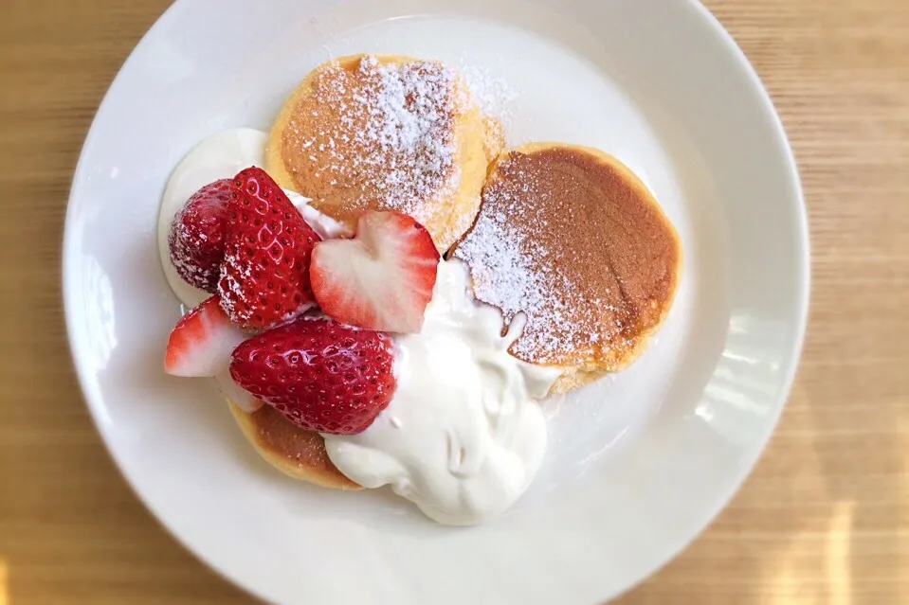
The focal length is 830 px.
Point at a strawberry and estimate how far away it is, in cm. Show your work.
Position in the image: (319, 373)
Opposite edges: (230, 358), (393, 386)
Size in pixels = sqrt((393 - 230)^2 + (386 - 358)^2) = 165 px
Physical size: about 5.0 cm
Depth = focal length * physical size / size in pixels = 830 * 5.0 / 165 = 25.2 cm
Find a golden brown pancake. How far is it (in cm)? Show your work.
Position in the image: (572, 258)
Opposite edges: (521, 147), (624, 366)
Size in pixels = sqrt((624 - 521)^2 + (366 - 147)^2) = 242 px
Physical size: about 8.3 cm
Depth = focal length * physical size / size in pixels = 830 * 8.3 / 242 = 28.5 cm
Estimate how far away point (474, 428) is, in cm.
26.9
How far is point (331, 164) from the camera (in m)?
0.289
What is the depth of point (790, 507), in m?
0.307
